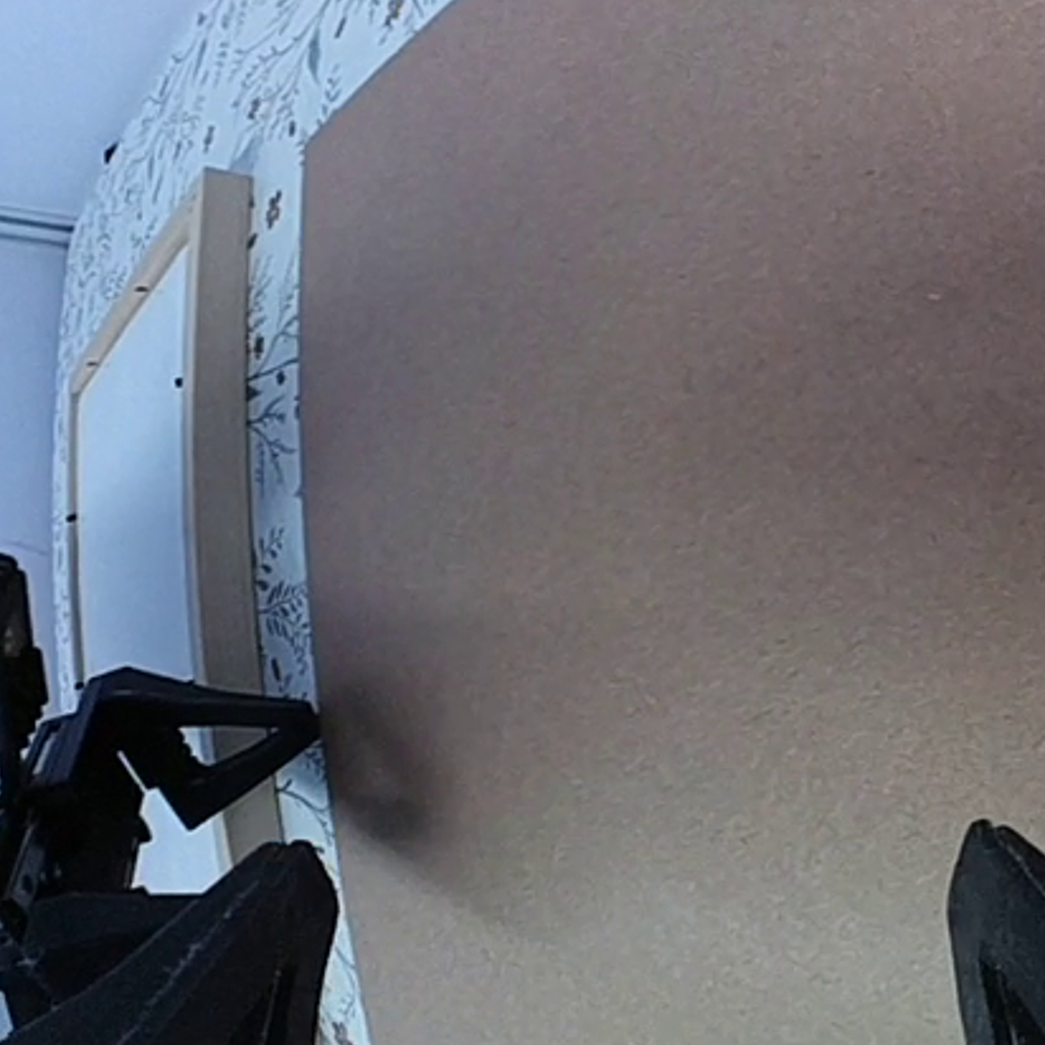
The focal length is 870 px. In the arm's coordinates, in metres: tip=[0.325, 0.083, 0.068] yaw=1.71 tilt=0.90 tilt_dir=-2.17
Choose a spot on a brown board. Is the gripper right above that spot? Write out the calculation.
Brown board: pixel (840, 455)
Where the gripper would land: (886, 774)
Error right in the image ≈ -0.008 m
Error up in the image ≈ 0.057 m
Image right, in the arm's axes = (cos(yaw), sin(yaw)) = (cos(1.71), sin(1.71)) = (-0.139, 0.990)
Image up, in the arm's axes = (-sin(yaw), cos(yaw)) = (-0.990, -0.139)
Move = error right × image right + error up × image up = -0.008 × (-0.139, 0.990) + 0.057 × (-0.990, -0.139) = (-0.055, -0.016) m
New position = tip + move = (0.325, 0.083) + (-0.055, -0.016) = (0.270, 0.067) m
Length of the move = √((-0.055)² + (-0.016)²) = 0.057 m
Lined up (within 0.02 m)? 0.057 ≥ 0.02, so no
